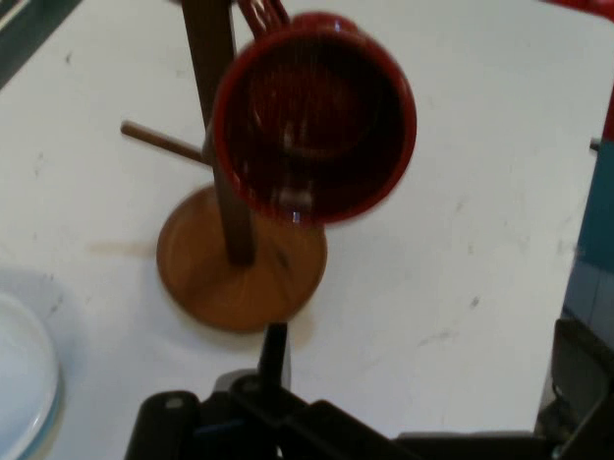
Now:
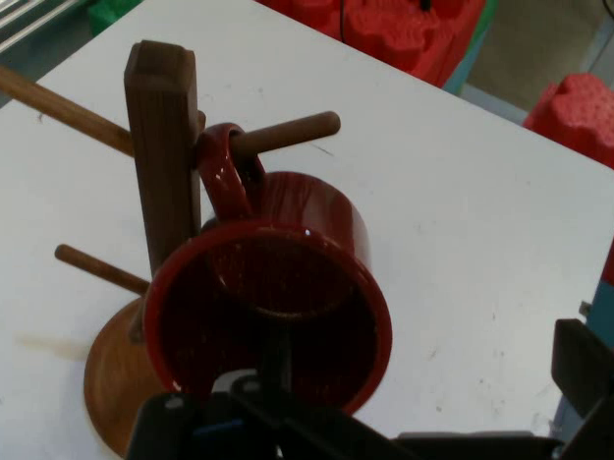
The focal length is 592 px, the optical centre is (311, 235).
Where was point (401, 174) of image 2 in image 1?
[406, 57]
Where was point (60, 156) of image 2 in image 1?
[92, 92]
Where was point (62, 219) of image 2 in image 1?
[106, 145]
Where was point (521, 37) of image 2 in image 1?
out of view
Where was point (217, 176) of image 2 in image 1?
[249, 3]
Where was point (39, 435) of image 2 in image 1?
[128, 319]
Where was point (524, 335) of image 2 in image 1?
[541, 178]
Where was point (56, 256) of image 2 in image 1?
[122, 131]
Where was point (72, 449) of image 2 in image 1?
[158, 325]
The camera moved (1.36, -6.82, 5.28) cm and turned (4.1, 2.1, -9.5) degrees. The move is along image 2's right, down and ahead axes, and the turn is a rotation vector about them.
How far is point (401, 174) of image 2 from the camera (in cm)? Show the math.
In image 1: (406, 57)
Lens distortion: small
With the camera's turn undone = (406, 57) rotated by (-4.1, -2.1, 9.5) degrees = (406, 119)
Parallax in y = 119 - 174 = -55 px
Pixels from centre = 119 - 235 = -116 px
Depth = (focal length · move down - pixels from centre · move ahead) / parallax = (592 · (-6.82) - (-116) · 5.28) / (-55) = (-4037.44 - (-612.48)) / (-55) = -3424.96 / (-55) = 62.3 cm
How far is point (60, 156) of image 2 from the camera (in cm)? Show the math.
In image 1: (92, 92)
Lens distortion: small
With the camera's turn undone = (92, 92) rotated by (-4.1, -2.1, 9.5) degrees = (94, 99)
Parallax in y = 99 - 156 = -57 px
Pixels from centre = 99 - 235 = -136 px
Depth = (focal length · move down - pixels from centre · move ahead) / parallax = (592 · (-6.82) - (-136) · 5.28) / (-57) = (-4037.44 - (-718.08)) / (-57) = -3319.36 / (-57) = 58.2 cm
